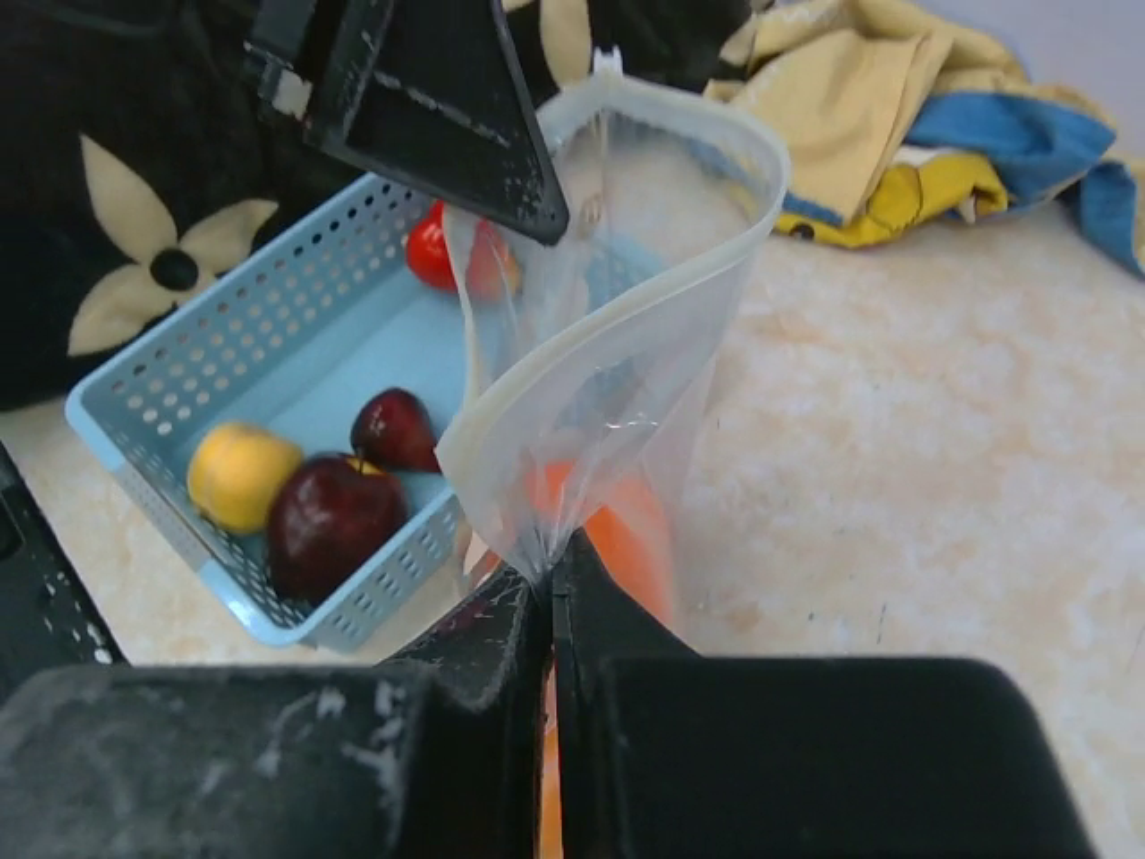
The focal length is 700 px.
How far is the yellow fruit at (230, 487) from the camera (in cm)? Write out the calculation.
Real span ~ 5.7 cm
Opposite edges: (212, 519), (264, 430)
Span in the image = sqrt((264 - 212)**2 + (519 - 430)**2) = 103 px
Distance = focal length * real span / span in the image = 700 * 5.7 / 103 = 38.7 cm
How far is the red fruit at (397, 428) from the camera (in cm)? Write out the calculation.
Real span ~ 4.6 cm
Opposite edges: (353, 425), (432, 432)
Span in the image = sqrt((432 - 353)**2 + (432 - 425)**2) = 79 px
Distance = focal length * real span / span in the image = 700 * 4.6 / 79 = 40.8 cm
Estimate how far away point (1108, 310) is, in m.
0.49
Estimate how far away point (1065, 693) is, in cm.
37.1
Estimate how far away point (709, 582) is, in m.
0.41
